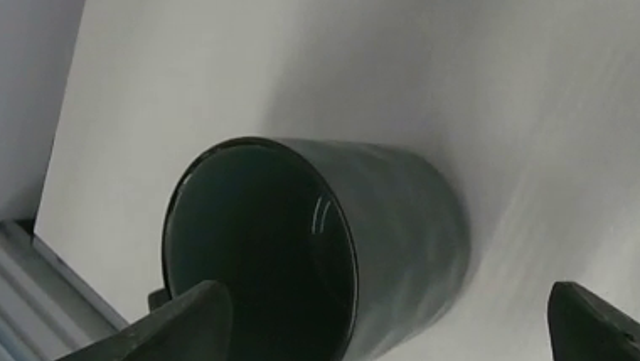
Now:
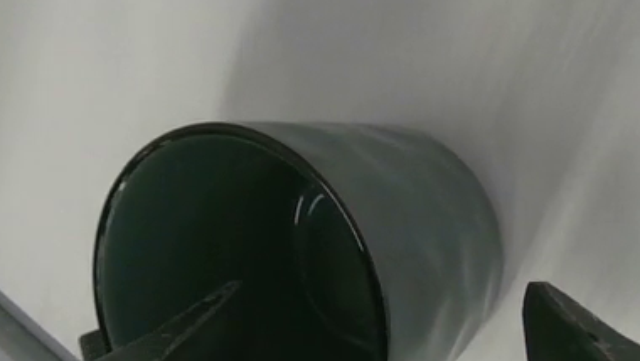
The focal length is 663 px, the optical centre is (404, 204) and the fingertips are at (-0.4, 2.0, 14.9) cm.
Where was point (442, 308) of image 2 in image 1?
[406, 276]
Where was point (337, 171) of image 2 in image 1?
[335, 175]
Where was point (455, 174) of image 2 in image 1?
[430, 180]
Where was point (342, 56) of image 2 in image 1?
[354, 92]
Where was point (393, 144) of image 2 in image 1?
[384, 159]
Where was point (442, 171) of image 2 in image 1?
[420, 178]
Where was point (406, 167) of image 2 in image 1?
[390, 175]
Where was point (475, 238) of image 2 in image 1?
[441, 226]
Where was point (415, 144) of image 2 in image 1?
[401, 158]
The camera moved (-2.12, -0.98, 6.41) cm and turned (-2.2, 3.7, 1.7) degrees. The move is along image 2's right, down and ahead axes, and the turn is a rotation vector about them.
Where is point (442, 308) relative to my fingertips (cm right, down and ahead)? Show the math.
In image 1: (406, 276)
Lens distortion: small
With the camera's turn undone = (406, 276) rotated by (2.2, -3.7, -1.7) degrees = (365, 251)
Parallax in x = 365 - 442 = -77 px
Pixels from centre = 365 - 404 = -39 px
Depth = (focal length × move right - pixels from centre × move ahead) / parallax = (663 × (-2.12) - (-39) × 6.41) / (-77) = (-1405.56 - (-249.99)) / (-77) = -1155.57 / (-77) = 15.0 cm
Right of the camera = (x - centre x) × depth / focal length = (442 - 404) × 15.0 / 663 = 0.9 cm
Down from the camera = (y - centre y) × depth / focal length = (308 - 204) × 15.0 / 663 = 2.4 cm
From the fingertips = (right, down, depth) - fingertips = (0.9, 2.4, 15.0) - (-0.4, 2.0, 14.9) = (1.3, 0.4, 0.1) cm
Between the fingers? yes
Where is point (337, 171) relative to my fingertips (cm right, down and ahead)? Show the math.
In image 1: (335, 175)
Lens distortion: small
With the camera's turn undone = (335, 175) rotated by (2.2, -3.7, -1.7) degrees = (290, 152)
Parallax in x = 290 - 337 = -47 px
Pixels from centre = 290 - 404 = -114 px
Depth = (focal length × move right - pixels from centre × move ahead) / parallax = (663 × (-2.12) - (-114) × 6.41) / (-47) = (-1405.56 - (-730.74)) / (-47) = -674.82 / (-47) = 14.4 cm
Right of the camera = (x - centre x) × depth / focal length = (337 - 404) × 14.4 / 663 = -1.5 cm
Down from the camera = (y - centre y) × depth / focal length = (171 - 204) × 14.4 / 663 = -0.7 cm
From the fingertips = (right, down, depth) - fingertips = (-1.5, -0.7, 14.4) - (-0.4, 2.0, 14.9) = (-1.1, -2.7, -0.5) cm
Between the fingers? no
